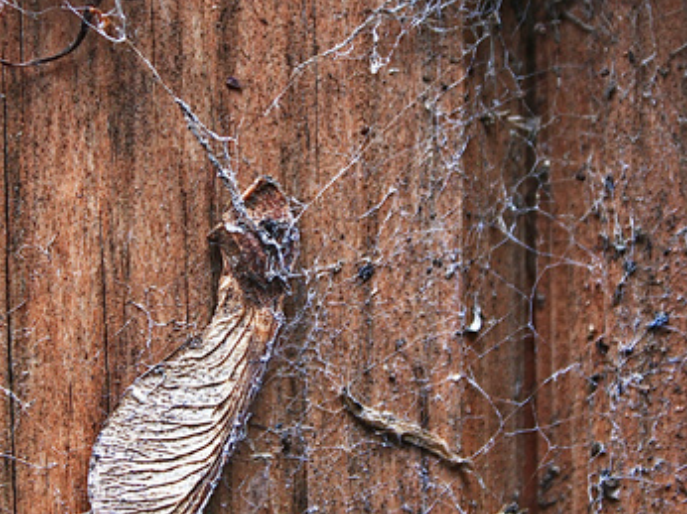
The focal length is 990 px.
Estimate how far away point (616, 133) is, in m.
0.085
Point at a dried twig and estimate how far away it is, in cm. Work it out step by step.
Location: (404, 431)
Edge pixels: (342, 399), (471, 465)
Apparent size = sqrt((471 - 342)^2 + (465 - 399)^2) = 145 px
Actual size ≈ 1.2 cm
Distance from the camera = focal length * actual size / apparent size = 990 * 1.2 / 145 = 8.2 cm
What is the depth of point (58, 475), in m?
0.082
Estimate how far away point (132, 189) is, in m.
0.083
